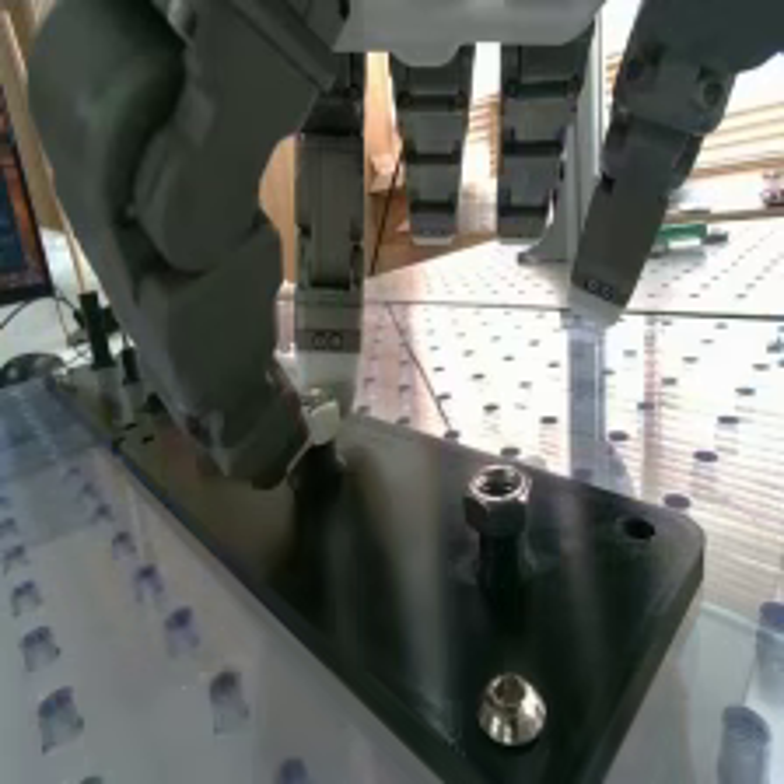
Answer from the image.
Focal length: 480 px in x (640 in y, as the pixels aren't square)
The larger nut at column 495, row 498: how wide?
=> Around 0.4 in.
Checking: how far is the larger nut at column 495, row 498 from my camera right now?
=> Around 3.5 in.
